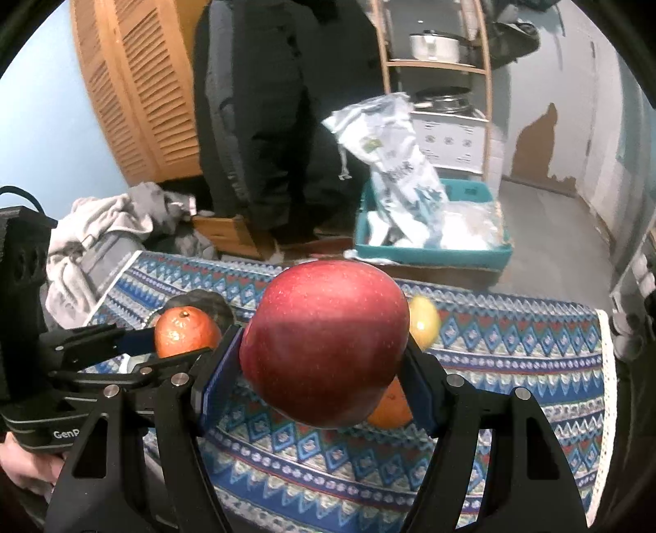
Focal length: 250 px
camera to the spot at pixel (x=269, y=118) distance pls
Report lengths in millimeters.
About 478 mm

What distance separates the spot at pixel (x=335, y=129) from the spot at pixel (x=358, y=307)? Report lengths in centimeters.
About 47.1 cm

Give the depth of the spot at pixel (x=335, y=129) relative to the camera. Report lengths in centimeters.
About 45.2 cm

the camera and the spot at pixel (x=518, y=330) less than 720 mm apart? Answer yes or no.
Yes

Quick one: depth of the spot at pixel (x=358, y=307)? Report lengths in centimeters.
About 7.7 cm

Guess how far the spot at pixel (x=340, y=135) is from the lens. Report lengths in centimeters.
About 46.0 cm

